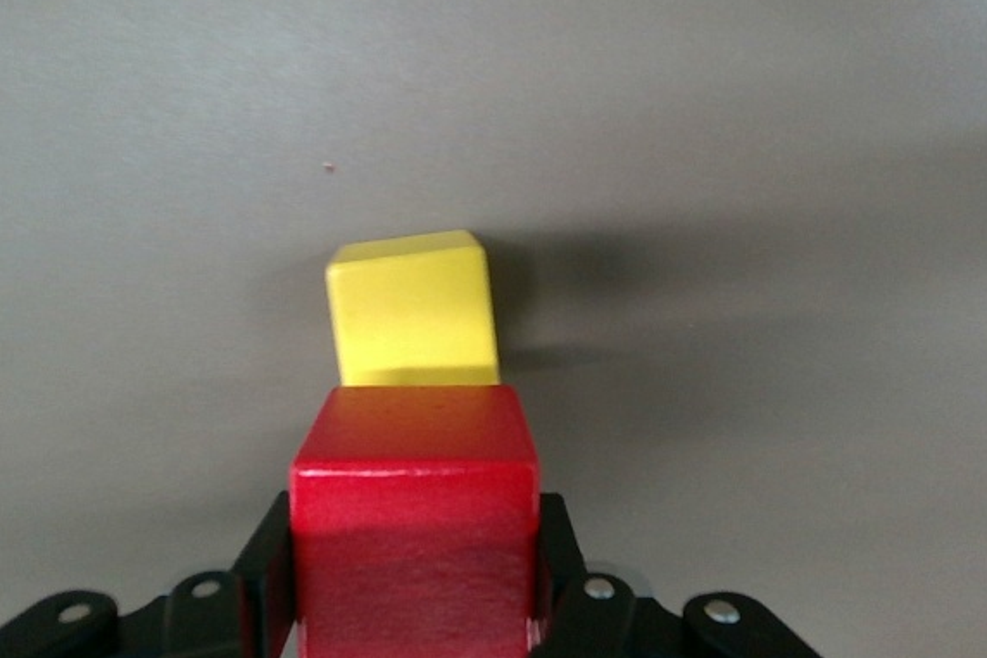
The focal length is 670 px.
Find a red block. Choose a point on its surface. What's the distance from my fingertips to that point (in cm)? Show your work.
Where the fingertips would meet: at (418, 528), depth ≈ 16.4 cm
Red block: at (414, 479), depth ≈ 13.8 cm
Forward = object depth - fingertip depth = 13.8 - 16.4 = -2.6 cm
Right of the fingertips ≈ 0.1 cm
Down from the fingertips ≈ -2.0 cm
Total distance = sqrt(forward^2 + right^2 + down^2) = sqrt((-2.6)^2 + 0.1^2 + (-2.0)^2) = 3.3 cm
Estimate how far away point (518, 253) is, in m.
0.26
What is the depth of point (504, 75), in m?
0.25
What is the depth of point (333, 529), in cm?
13.9
